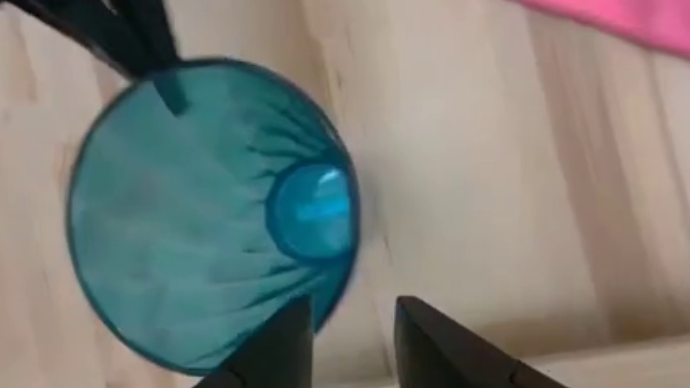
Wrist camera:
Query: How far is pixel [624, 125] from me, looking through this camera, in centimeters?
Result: approximately 27.3 cm
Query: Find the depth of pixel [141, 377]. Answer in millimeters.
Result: approximately 314 mm
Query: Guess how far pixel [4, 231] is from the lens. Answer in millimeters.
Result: approximately 335 mm
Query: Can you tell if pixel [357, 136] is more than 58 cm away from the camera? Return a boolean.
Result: false
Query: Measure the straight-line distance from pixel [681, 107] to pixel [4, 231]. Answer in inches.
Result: approximately 15.9 in
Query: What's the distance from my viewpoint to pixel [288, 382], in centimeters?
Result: approximately 6.8 cm
